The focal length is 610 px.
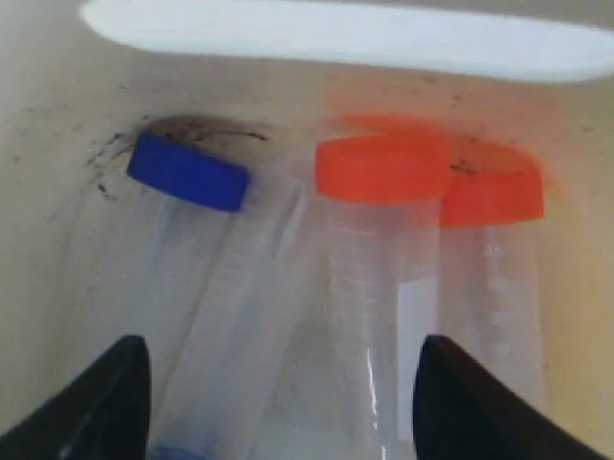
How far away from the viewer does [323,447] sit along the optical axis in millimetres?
194

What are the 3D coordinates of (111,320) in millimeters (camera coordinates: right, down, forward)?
(-61, 28, 190)

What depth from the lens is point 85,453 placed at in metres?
0.08

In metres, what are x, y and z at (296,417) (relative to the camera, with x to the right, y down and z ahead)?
(-0.003, 0.059, 0.193)

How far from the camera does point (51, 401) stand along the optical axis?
89 mm

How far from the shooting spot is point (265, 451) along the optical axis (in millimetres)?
195

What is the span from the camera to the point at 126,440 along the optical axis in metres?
0.10

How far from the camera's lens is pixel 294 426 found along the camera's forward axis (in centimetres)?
19.4

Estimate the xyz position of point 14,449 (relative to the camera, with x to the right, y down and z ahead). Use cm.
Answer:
(-3.7, 2.7, 7.6)

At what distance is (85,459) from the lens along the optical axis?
0.268 ft

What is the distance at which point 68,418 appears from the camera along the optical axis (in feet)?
0.28

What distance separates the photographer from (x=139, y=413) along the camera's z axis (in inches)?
4.28
